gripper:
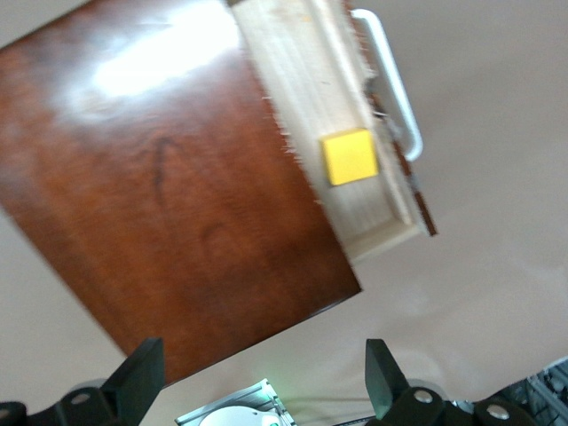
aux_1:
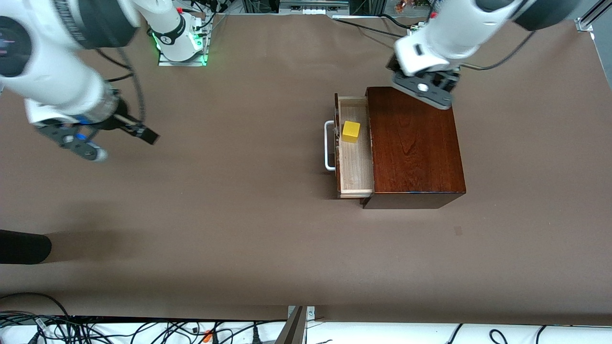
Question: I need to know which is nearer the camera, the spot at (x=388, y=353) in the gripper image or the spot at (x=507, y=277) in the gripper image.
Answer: spot at (x=388, y=353) in the gripper image

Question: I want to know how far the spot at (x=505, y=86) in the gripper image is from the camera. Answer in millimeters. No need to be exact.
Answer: 522

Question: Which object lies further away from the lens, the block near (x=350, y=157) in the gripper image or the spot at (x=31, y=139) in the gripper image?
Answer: block near (x=350, y=157) in the gripper image

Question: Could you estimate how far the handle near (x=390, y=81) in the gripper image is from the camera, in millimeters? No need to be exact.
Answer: 362

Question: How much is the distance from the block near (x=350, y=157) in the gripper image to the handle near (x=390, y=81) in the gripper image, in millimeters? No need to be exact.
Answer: 90

